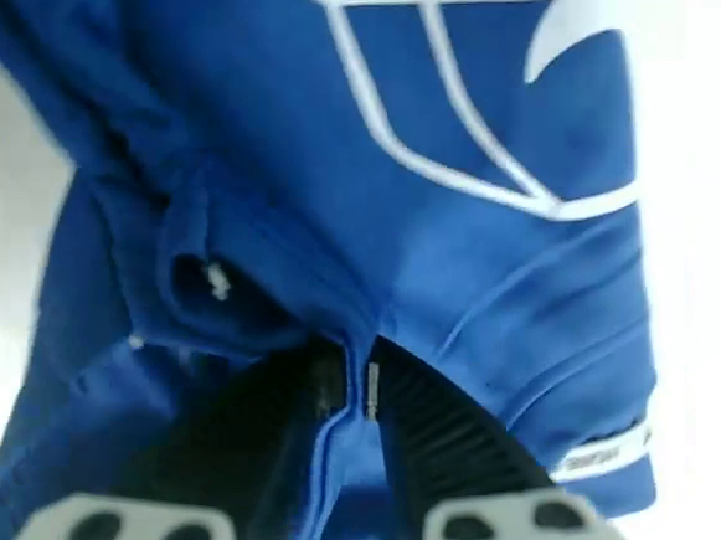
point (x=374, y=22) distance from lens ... 124 mm.
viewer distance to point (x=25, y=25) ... 117 mm.
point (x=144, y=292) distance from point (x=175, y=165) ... 30 mm.
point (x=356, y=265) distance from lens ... 143 mm.
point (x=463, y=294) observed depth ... 151 mm.
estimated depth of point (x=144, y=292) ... 128 mm.
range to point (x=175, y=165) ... 131 mm.
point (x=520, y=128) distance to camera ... 135 mm.
